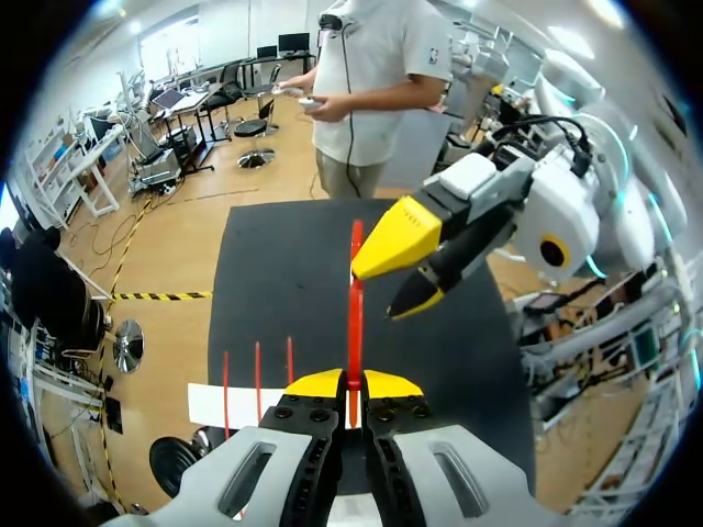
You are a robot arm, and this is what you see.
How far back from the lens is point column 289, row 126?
~7.7ft.

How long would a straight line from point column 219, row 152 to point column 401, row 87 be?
~7.9ft.

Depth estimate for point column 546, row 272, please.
~0.4ft.

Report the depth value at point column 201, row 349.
~3.4ft.

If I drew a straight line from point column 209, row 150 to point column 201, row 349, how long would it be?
~7.1ft.

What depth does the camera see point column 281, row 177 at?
~6.0ft.

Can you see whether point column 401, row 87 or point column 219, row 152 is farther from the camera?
Point column 219, row 152.

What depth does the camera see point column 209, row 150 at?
~6.4ft.

